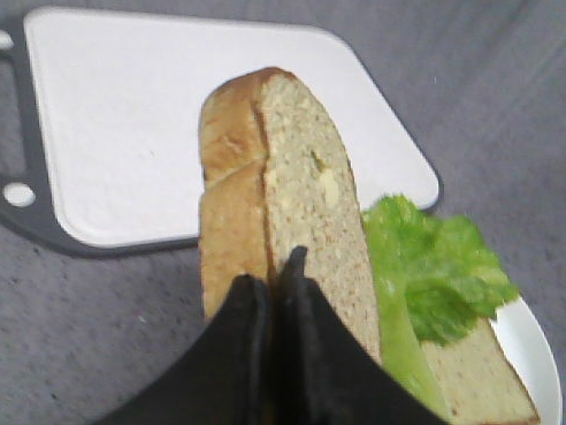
**Question:** I need the actual distance from the spot at [78, 294] to the spot at [143, 270], not the on-screen one. Use metres.
**Answer:** 0.038

**Question:** Give the pixel coordinates of any bread.
**Answer:** [291, 192]

**Question:** Say the depth of the spot at [458, 392]. Use metres.
**Answer:** 0.327

